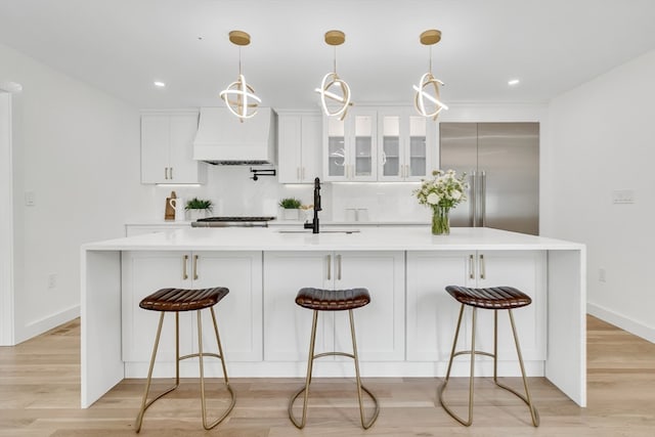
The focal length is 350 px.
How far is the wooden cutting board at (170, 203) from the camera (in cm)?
477.7
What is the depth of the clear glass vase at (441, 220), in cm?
239.5
